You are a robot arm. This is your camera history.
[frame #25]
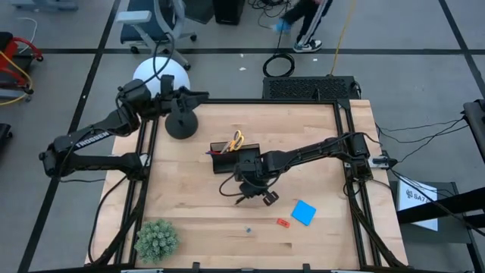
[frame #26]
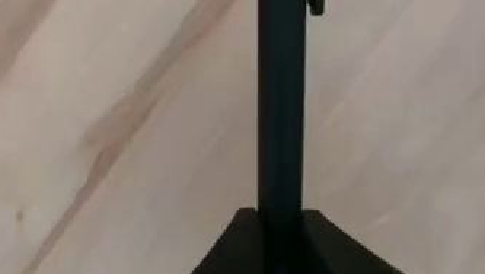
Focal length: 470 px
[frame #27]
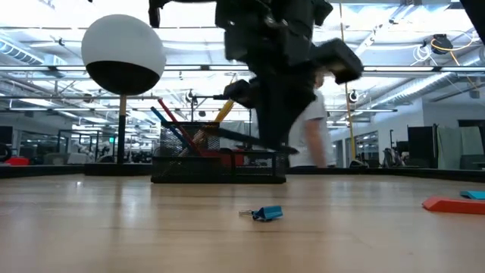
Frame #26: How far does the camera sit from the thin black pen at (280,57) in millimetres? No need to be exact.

92 mm

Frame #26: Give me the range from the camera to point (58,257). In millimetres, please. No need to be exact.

164 mm

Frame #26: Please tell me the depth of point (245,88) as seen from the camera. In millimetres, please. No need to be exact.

163 mm

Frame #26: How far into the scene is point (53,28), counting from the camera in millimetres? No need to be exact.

162 mm

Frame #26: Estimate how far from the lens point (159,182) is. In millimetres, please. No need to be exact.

164 mm

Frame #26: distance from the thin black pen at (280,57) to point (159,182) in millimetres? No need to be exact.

86 mm

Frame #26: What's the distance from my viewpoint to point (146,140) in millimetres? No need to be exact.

163 mm

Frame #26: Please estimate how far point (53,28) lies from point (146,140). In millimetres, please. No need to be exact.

51 mm

